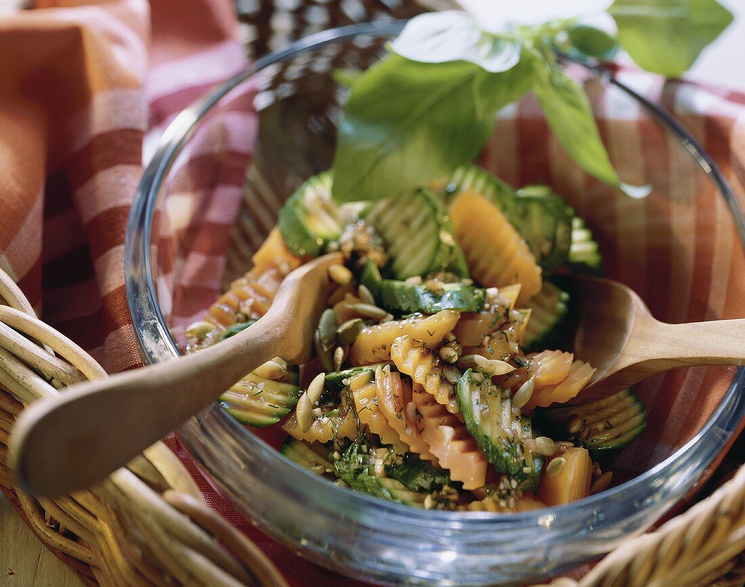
Longest side of the basil leaf at (x=411, y=126) — how long? Measure in centimetres. Round it.
close to 11 cm
Measure how far the pumpkin seed at (x=485, y=365) and the basil leaf at (x=411, y=126) are from each other. Measure in centimetres. Round it.
Around 14 cm.
Judging from the image, how far is the sliced carrot at (x=493, y=246) from the vegetable salad at (x=433, y=347)? Measure in centimetres. Round it.
They're about 8 cm apart.
